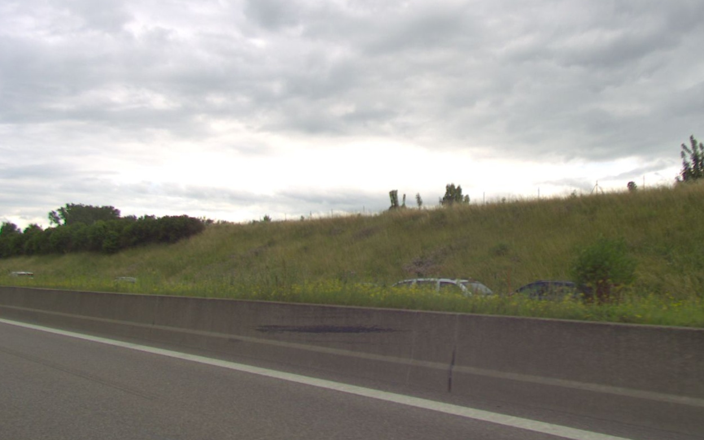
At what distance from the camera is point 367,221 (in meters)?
62.4

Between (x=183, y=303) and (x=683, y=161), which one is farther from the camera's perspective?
(x=683, y=161)

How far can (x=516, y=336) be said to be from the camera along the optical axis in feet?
19.8

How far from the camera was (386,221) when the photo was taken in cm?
5966

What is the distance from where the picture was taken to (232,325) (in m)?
9.79

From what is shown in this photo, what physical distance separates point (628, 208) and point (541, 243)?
6804 mm

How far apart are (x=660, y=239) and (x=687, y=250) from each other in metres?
2.33

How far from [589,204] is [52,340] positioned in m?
40.0

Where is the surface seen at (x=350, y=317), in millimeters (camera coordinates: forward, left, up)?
(7867, 4, -1331)

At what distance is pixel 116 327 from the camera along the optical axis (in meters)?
12.8

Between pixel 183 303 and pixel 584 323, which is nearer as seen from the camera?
pixel 584 323

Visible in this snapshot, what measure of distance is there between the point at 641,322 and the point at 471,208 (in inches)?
1864

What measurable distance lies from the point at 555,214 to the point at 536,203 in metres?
3.71

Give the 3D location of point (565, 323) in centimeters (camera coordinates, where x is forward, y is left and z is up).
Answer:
(568, -223, -104)

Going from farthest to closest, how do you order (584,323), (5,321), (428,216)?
(428,216) → (5,321) → (584,323)

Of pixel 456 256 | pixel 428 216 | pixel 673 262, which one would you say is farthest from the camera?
pixel 428 216

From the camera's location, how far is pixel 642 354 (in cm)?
505

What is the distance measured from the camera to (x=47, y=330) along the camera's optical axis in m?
14.5

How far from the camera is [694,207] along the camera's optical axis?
37155mm

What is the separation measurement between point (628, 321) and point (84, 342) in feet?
34.6

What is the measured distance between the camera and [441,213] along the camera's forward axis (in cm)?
5476

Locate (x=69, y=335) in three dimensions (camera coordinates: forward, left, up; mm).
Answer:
(13208, 6450, -2585)

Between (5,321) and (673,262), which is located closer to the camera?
(5,321)
